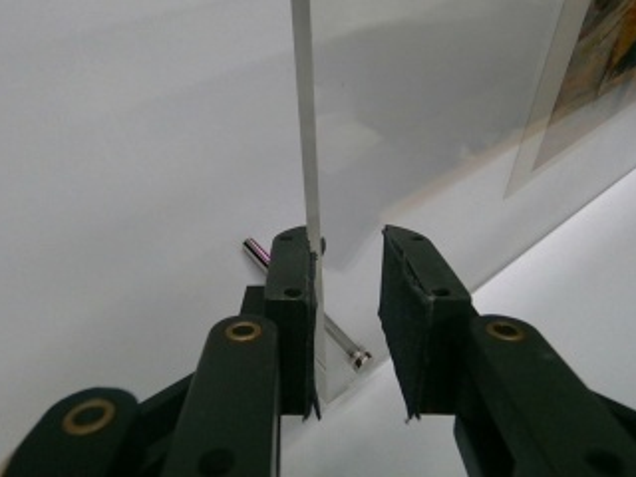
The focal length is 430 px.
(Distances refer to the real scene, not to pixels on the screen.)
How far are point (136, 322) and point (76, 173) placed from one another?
0.264ft

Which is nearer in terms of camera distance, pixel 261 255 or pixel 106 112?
pixel 261 255

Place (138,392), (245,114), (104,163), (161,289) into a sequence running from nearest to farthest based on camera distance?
1. (138,392)
2. (161,289)
3. (104,163)
4. (245,114)

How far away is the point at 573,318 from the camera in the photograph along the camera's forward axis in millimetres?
180

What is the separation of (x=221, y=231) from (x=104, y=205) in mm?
52

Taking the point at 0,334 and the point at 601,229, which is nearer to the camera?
the point at 0,334

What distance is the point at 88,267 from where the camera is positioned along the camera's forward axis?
0.164 meters

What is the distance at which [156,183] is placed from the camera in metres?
0.191

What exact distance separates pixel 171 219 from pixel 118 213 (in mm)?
23

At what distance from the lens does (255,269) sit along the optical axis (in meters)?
0.174

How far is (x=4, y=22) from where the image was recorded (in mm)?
241

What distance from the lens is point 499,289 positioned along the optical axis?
184mm

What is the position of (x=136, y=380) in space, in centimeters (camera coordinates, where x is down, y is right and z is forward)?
(4.8, -6.2, 14.3)

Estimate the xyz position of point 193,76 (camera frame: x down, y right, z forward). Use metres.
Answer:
(-0.090, -0.069, 0.236)

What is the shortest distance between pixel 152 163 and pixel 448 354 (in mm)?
165

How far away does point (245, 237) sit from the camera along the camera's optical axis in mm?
182

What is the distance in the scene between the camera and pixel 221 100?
0.228 meters
